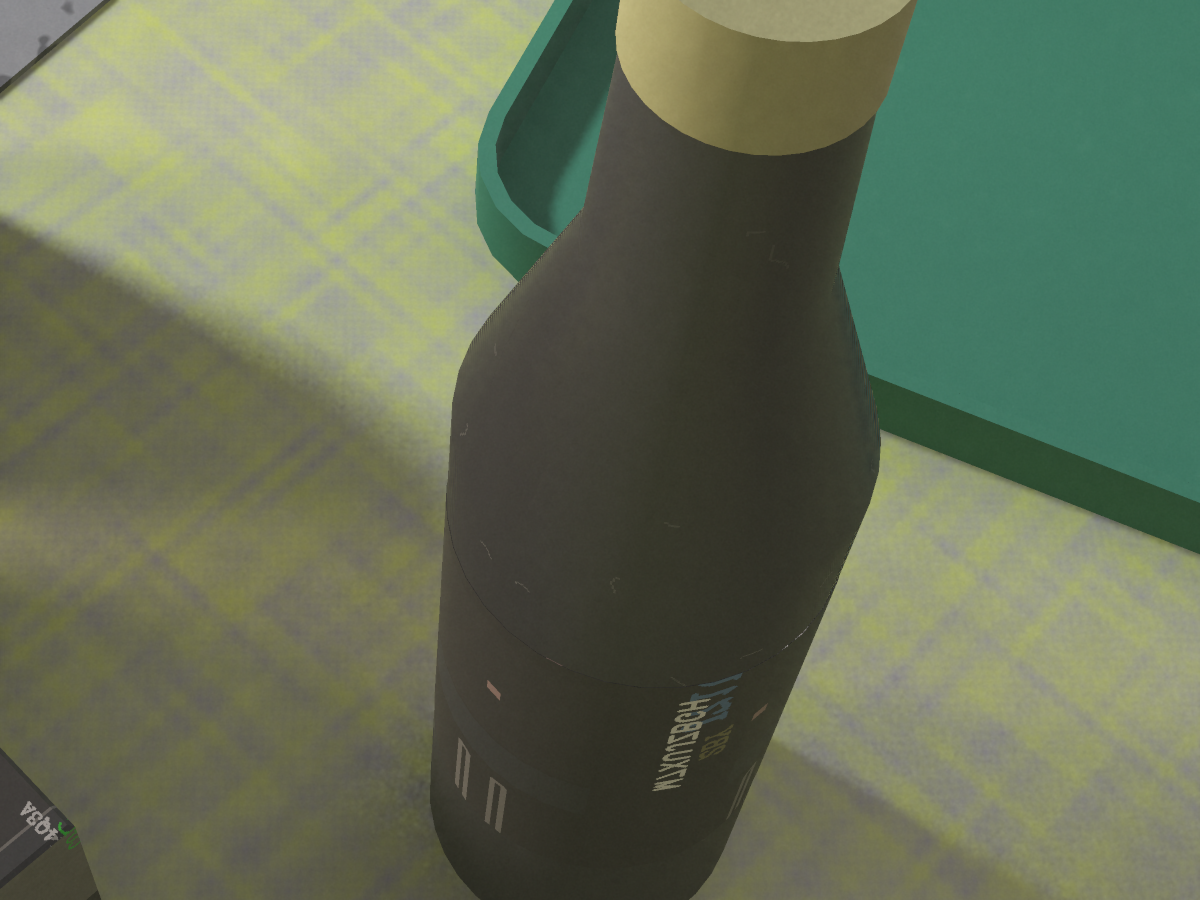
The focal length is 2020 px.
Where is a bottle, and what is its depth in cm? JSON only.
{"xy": [660, 459], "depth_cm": 24.8}
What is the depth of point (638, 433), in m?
0.247
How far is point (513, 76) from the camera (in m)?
0.468
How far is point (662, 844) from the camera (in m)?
0.342
